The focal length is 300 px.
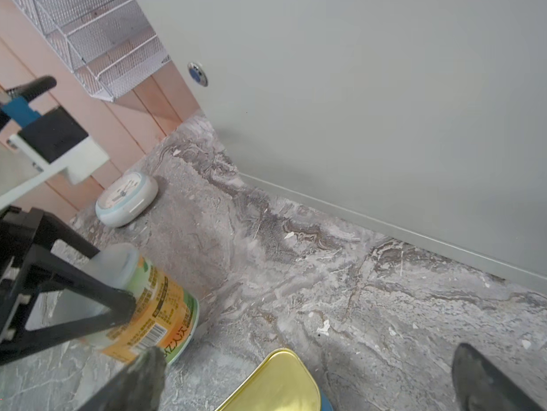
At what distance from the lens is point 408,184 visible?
23.3cm

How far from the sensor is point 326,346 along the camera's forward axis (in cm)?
26.4

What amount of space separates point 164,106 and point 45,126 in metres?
0.597

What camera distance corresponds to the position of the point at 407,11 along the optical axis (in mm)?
143

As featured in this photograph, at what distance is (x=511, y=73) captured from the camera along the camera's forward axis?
130 mm

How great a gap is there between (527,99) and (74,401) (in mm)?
460

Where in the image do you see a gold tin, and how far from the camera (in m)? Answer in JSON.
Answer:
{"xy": [259, 405], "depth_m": 0.212}

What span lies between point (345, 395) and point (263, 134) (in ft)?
0.802

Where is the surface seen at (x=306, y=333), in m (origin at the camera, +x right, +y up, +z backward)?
(0.032, -0.111, -0.280)

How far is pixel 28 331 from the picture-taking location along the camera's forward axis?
0.207 meters

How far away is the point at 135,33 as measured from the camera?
625 mm

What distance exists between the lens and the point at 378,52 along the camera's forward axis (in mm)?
170

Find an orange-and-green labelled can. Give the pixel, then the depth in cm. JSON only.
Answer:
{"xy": [158, 304], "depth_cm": 26.3}

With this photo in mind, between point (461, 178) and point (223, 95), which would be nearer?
point (461, 178)

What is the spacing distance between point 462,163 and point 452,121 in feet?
0.106

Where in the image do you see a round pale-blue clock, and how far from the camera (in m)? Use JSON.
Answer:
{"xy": [126, 198], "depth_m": 0.523}

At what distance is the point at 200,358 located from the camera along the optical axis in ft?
1.023

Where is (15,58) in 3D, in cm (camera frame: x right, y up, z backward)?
(-46.2, 25.1, -57.8)

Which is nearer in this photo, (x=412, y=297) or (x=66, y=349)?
(x=412, y=297)

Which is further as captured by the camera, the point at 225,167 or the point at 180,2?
the point at 225,167
